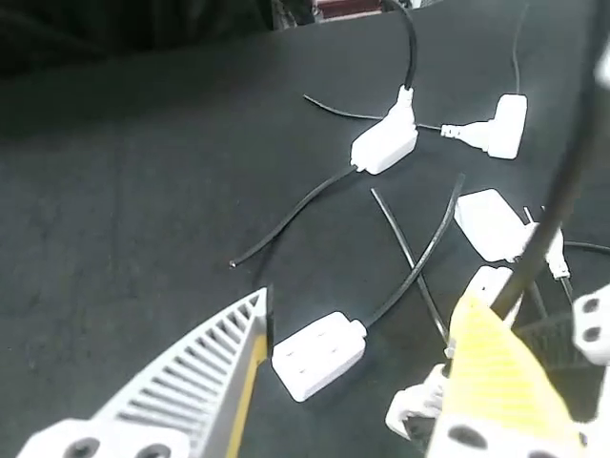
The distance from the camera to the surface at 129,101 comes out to 379 mm.
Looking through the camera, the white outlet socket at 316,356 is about 232 mm away.
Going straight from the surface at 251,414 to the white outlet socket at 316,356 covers 49 mm.
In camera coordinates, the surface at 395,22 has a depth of 427 mm.
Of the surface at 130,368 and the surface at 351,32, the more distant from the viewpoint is the surface at 351,32.
